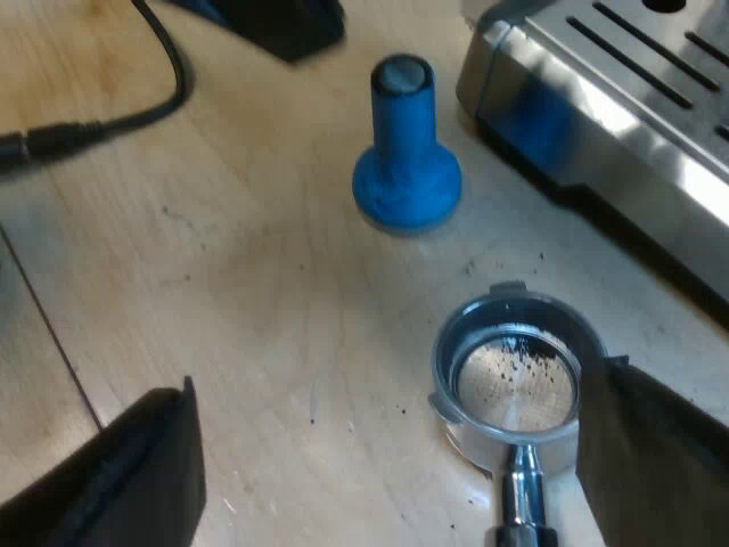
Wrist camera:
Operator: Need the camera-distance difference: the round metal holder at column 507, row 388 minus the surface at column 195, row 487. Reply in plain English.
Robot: By about 16.0 cm.
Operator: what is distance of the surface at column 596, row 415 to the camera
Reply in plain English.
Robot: About 10.7 cm from the camera.
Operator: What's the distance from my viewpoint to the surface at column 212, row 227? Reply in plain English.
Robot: It's about 32.7 cm away.
